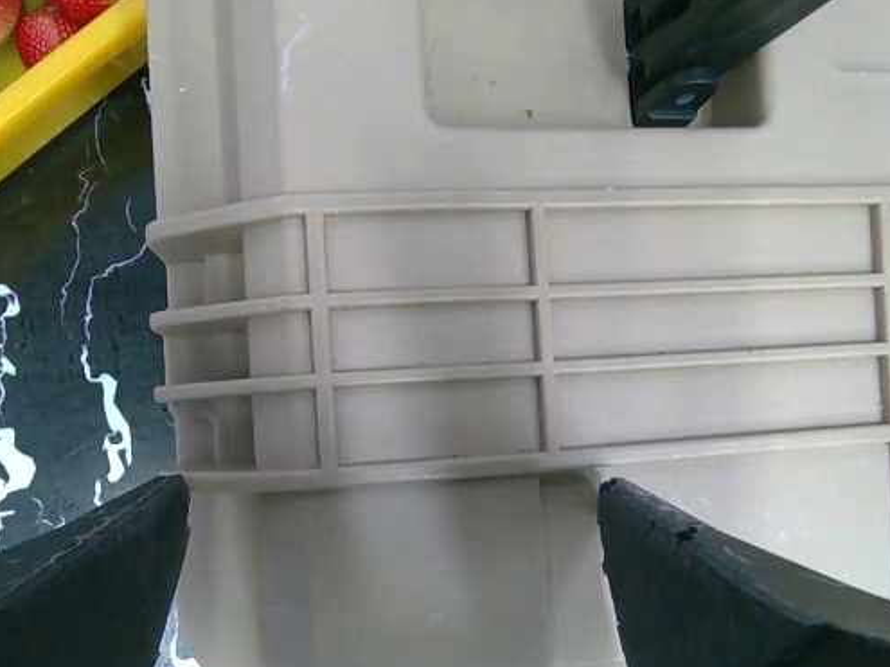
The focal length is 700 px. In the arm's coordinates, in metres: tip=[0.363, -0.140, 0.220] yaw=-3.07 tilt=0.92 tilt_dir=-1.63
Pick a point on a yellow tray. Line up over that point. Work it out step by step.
Yellow tray: pixel (29, 105)
Going straight down, the gripper lands at: (389, 494)
Offset right in the picture ~ -0.125 m
Offset up in the picture ~ 0.142 m
Picture right, in the arm's axes = (cos(yaw), sin(yaw)) = (cos(-3.07), sin(-3.07)) = (-0.997, -0.072)
Picture up, in the arm's axes = (-sin(yaw), cos(yaw)) = (0.072, -0.997)
Move = offset right * picture right + offset up * picture up = -0.125 * (-0.997, -0.072) + 0.142 * (0.072, -0.997) = (0.135, -0.133) m
Goal = tip + move = (0.363, -0.140) + (0.135, -0.133) = (0.498, -0.273) m
Length of the move = sqrt(0.135**2 + (-0.133)**2) = 0.190 m
Lined up before the move (within 0.02 m)? 0.190 >= 0.02, so no
